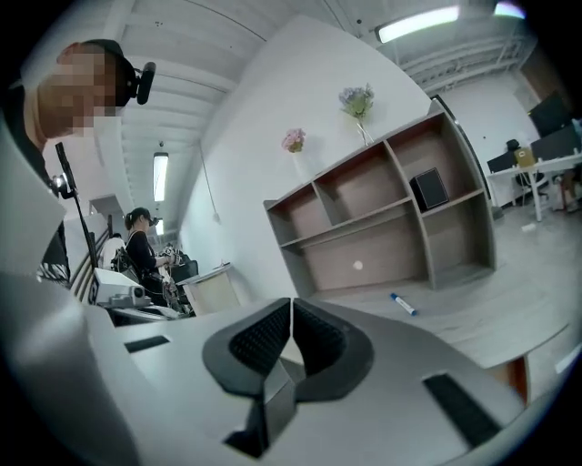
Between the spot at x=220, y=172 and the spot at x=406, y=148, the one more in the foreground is the spot at x=406, y=148.
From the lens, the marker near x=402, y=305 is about 30 centimetres away.
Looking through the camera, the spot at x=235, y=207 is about 103 centimetres away.
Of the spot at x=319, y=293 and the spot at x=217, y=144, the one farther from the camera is the spot at x=217, y=144.
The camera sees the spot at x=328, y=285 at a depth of 64 centimetres.
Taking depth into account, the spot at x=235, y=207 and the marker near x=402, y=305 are 112 centimetres apart.
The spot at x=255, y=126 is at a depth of 76 centimetres.
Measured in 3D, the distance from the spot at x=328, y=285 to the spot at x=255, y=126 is 105 centimetres.
